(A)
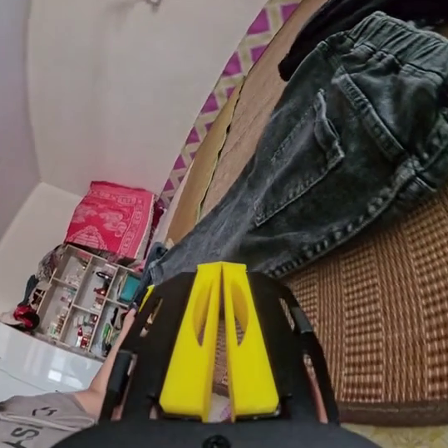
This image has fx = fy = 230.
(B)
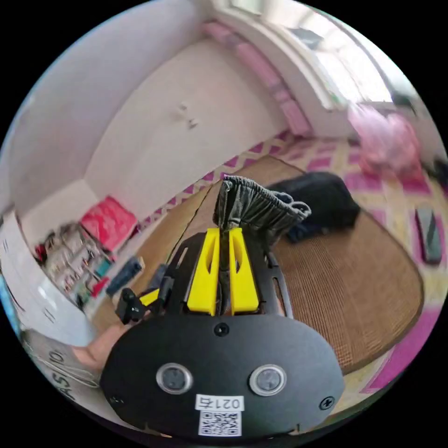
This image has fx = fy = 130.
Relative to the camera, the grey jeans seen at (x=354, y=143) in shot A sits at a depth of 21 cm.
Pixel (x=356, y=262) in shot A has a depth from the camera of 21 cm.
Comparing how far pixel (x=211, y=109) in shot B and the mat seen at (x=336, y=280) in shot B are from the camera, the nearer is the mat seen at (x=336, y=280) in shot B.
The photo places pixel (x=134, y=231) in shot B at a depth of 239 cm.
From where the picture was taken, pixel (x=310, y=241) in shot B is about 34 cm away.
